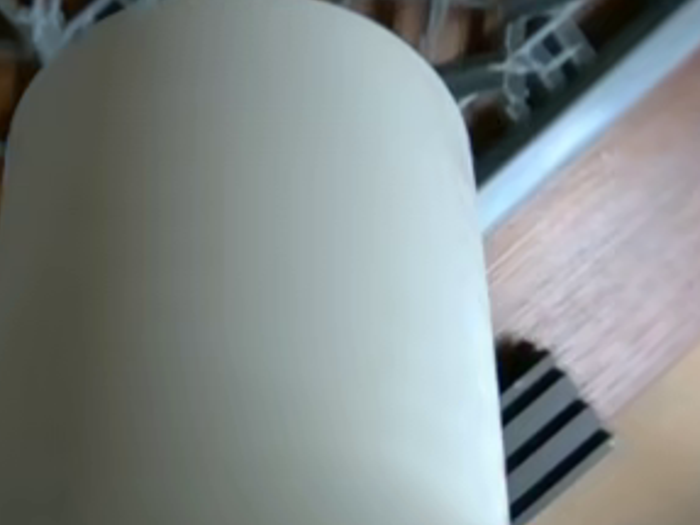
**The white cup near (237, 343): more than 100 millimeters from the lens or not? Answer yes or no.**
No

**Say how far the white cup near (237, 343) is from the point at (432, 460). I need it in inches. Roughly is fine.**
1 inch

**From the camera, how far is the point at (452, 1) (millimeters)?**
347 millimeters

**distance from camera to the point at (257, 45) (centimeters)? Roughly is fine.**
9 centimeters

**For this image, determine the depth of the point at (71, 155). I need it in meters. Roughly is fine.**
0.09 meters

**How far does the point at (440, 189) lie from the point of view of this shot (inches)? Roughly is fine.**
4 inches

